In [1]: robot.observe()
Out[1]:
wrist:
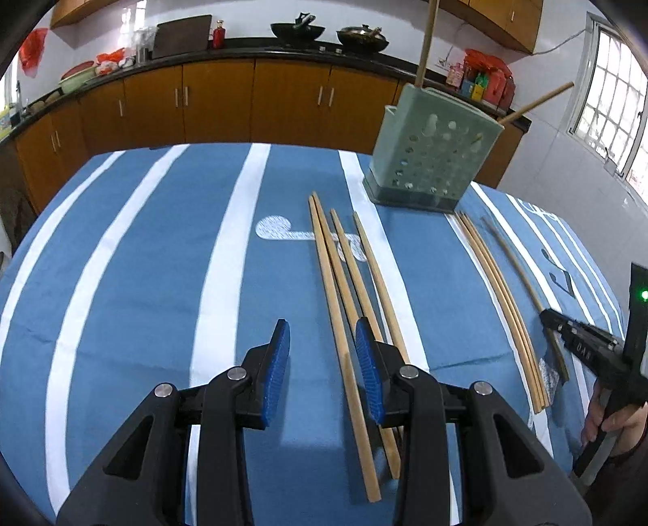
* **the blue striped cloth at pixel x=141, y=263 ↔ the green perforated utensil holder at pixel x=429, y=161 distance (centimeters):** 29.8
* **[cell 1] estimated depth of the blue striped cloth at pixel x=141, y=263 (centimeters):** 17.1
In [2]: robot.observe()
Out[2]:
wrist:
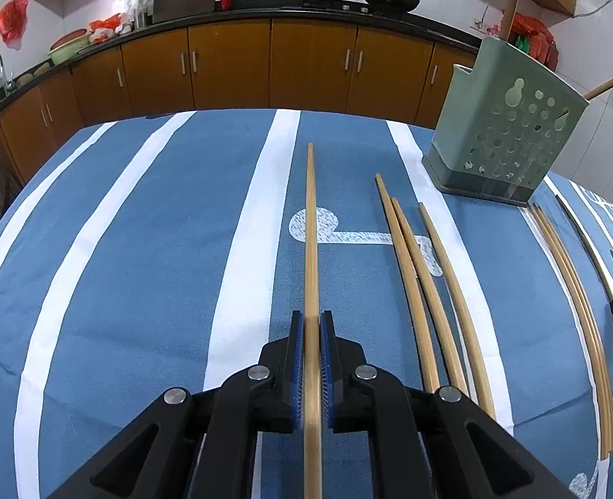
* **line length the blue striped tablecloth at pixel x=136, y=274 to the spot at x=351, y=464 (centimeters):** 15.2
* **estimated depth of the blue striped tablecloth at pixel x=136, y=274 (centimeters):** 14.0
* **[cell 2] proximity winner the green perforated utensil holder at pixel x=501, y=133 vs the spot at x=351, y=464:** spot at x=351, y=464
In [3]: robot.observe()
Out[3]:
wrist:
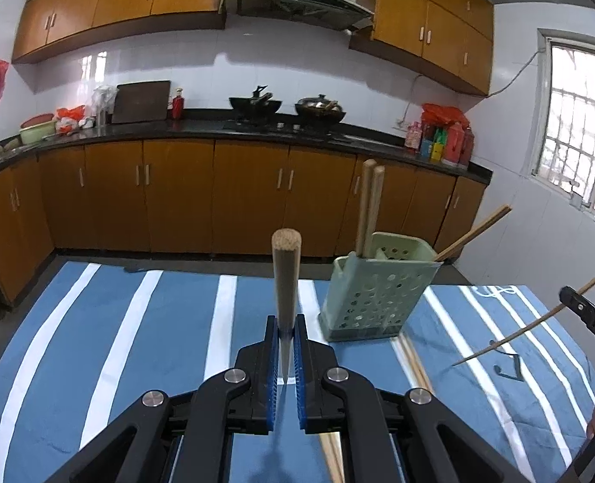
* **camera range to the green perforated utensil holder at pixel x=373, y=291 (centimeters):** 31.2
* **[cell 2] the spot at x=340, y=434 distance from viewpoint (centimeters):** 9.7
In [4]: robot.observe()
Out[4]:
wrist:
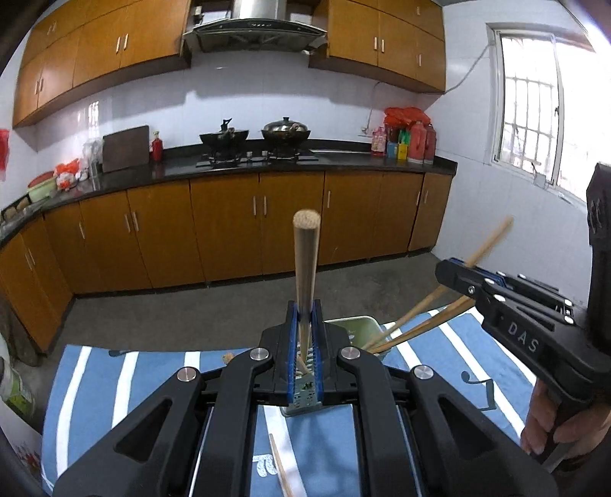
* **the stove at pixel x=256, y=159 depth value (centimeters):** 127.9
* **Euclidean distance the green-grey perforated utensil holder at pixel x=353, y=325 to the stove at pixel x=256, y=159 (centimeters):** 121.5
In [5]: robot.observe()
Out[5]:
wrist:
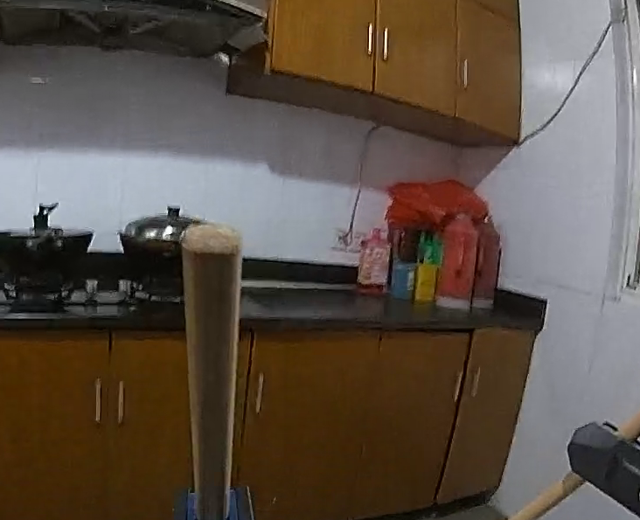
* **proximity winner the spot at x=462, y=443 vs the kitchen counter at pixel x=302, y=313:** kitchen counter at pixel x=302, y=313
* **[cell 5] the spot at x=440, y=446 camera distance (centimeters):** 180.3
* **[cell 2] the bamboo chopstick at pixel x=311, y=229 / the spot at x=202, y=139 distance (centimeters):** 16.4
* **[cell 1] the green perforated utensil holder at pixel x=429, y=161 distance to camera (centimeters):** 24.0
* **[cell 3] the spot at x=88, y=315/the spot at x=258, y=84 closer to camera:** spot at x=88, y=315
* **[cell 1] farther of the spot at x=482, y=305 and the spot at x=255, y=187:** spot at x=255, y=187
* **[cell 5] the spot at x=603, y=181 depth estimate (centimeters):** 176.1
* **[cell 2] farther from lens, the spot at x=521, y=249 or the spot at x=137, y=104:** spot at x=137, y=104
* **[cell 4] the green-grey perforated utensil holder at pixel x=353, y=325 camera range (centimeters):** 28.5
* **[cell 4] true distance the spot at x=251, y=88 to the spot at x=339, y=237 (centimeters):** 126.2
